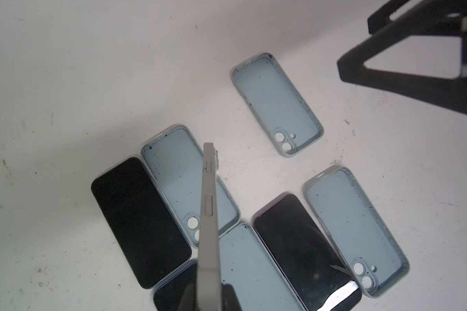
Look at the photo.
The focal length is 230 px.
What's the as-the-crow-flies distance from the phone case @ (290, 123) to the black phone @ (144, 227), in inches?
9.6 in.
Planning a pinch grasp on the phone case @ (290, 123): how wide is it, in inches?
3.0 in.
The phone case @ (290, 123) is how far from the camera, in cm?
34.5 cm.
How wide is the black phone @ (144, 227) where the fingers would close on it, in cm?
7.1 cm.
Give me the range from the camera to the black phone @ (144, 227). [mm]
295 mm.
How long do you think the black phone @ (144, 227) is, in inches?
5.7 in.
